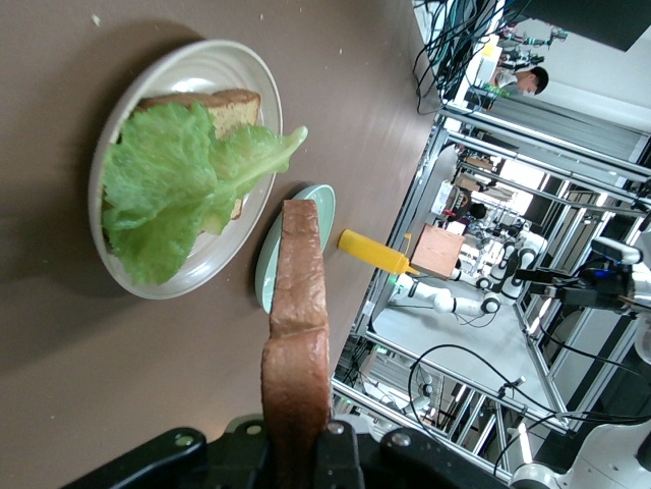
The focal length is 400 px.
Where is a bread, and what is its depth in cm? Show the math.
Location: (295, 354)
Opposite edges: (265, 345), (327, 343)
Apparent size = √((327 − 265)² + (345 − 343)²) = 62 px
Physical size ≈ 1.9 cm
Distance = focal length × physical size / apparent size = 400 × 1.9 / 62 = 12.3 cm
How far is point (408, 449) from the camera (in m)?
0.104
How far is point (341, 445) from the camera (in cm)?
10.7
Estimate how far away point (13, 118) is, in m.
0.188
